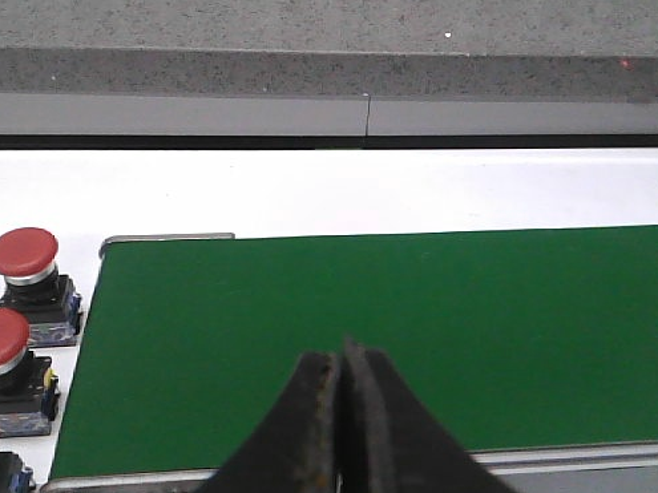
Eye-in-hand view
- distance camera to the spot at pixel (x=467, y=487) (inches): 3
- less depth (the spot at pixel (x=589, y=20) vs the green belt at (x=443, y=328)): green belt at (x=443, y=328)
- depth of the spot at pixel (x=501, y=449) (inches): 12
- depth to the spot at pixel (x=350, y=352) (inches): 5
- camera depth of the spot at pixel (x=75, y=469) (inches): 11
